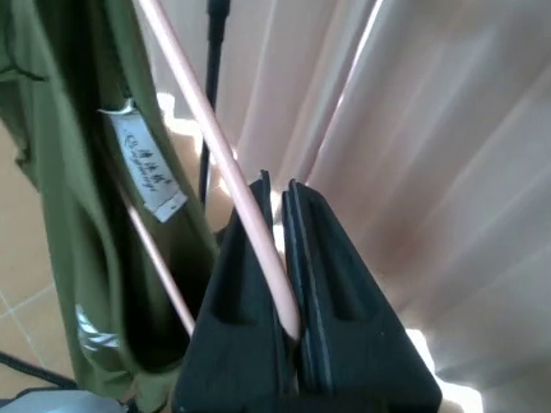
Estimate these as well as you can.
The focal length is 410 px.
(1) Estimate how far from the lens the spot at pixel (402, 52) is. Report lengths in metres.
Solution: Roughly 0.642 m
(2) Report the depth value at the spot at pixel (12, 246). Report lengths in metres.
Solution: Roughly 1.107 m
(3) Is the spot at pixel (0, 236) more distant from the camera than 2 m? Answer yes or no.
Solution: No
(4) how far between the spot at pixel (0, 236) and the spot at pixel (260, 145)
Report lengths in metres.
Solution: Roughly 0.783 m
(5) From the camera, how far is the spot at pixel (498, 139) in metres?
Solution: Roughly 0.630 m
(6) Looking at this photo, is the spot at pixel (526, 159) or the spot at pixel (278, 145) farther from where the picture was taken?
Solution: The spot at pixel (278, 145)
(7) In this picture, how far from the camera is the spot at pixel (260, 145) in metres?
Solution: Roughly 1.016 m
